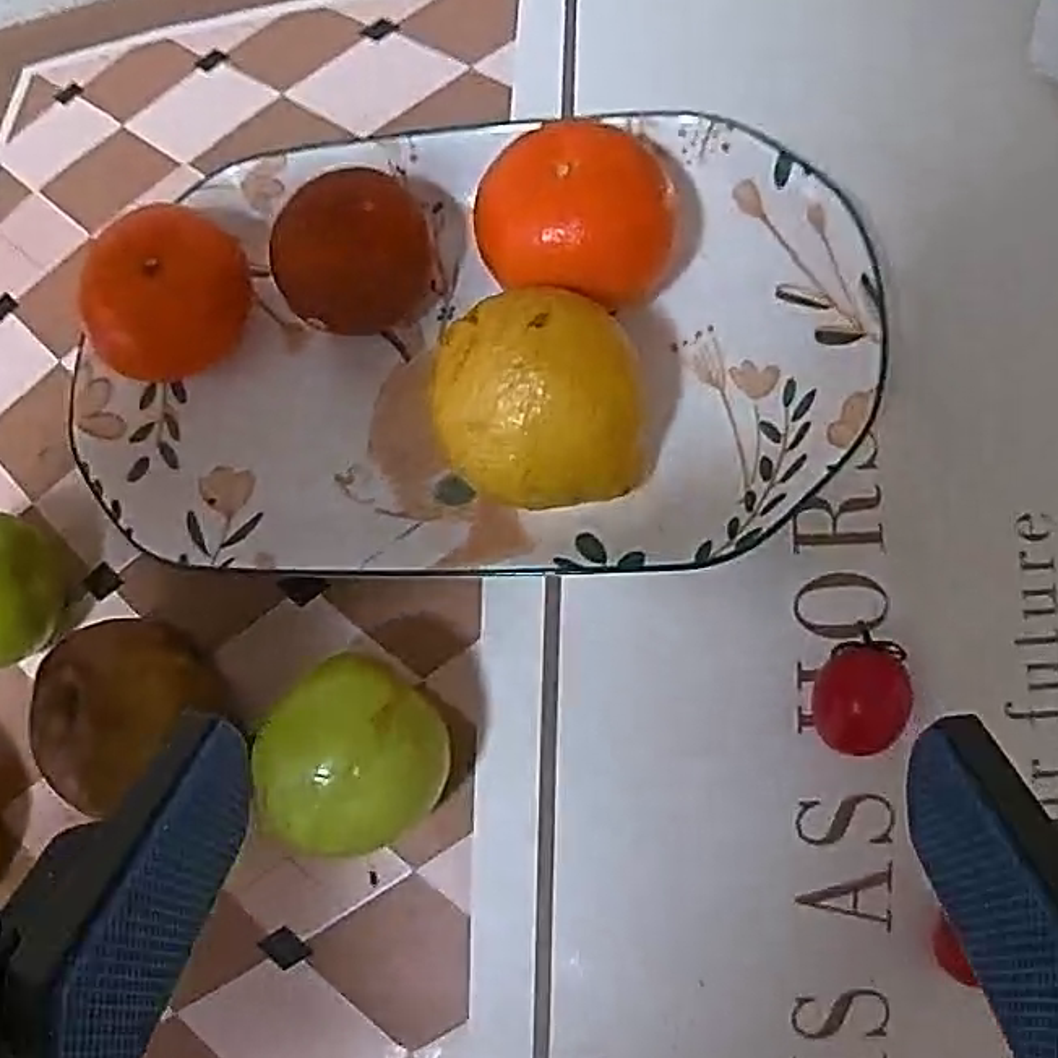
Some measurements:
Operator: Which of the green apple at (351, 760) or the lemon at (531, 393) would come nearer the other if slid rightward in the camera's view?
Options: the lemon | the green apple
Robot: the green apple
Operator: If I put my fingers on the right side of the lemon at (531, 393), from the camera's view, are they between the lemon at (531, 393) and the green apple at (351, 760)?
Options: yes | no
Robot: no
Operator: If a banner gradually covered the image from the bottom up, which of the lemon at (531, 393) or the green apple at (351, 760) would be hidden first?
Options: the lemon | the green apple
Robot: the green apple
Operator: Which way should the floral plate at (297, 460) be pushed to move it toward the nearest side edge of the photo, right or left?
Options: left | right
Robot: left
